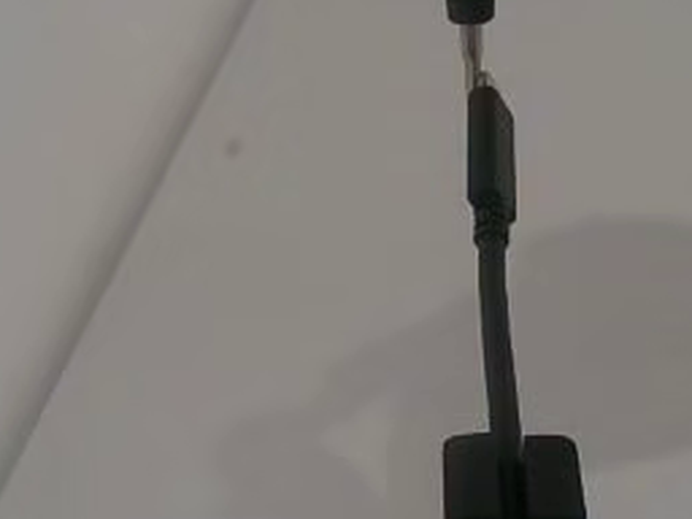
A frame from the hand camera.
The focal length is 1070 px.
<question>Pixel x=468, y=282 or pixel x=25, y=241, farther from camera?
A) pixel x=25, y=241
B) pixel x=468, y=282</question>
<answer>A</answer>
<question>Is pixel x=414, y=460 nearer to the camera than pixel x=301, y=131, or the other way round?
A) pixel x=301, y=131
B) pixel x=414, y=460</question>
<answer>B</answer>
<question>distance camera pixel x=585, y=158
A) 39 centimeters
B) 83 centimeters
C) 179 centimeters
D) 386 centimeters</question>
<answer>A</answer>
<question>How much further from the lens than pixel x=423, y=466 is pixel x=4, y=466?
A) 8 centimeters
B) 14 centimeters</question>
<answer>A</answer>
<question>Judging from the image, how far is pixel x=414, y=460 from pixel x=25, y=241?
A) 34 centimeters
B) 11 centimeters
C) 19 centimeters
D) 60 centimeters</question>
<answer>C</answer>
